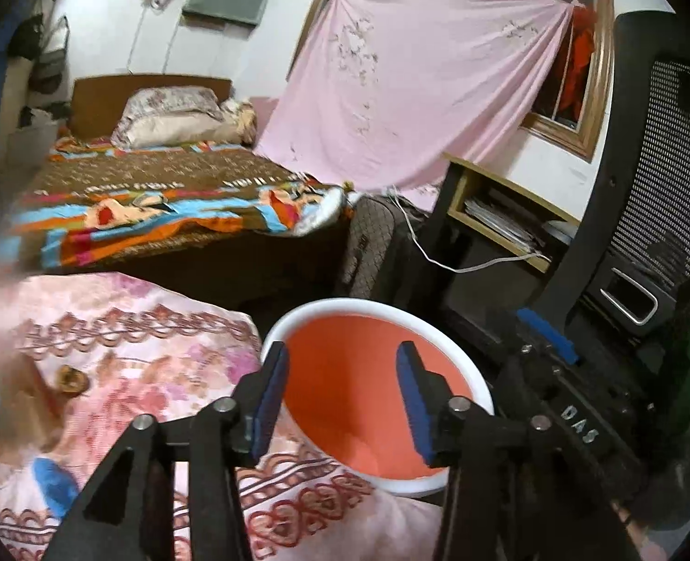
> Could you estimate how much farther pixel (x=157, y=157) is from the camera than pixel (x=463, y=56)? In centimetres, please.
33.4 centimeters
> Checking: how far is pixel (x=137, y=112) from my camera right now? In centimetres, please.
127.3 centimeters
> Distance from pixel (x=187, y=447) to pixel (x=447, y=300)? In centimetres, please.
112.3 centimeters
> Depth estimate for pixel (x=362, y=228), please. In centimetres, please.
88.2 centimeters
> Pixel (x=447, y=300) vs pixel (x=278, y=444), which is nearer the lens?
Pixel (x=278, y=444)
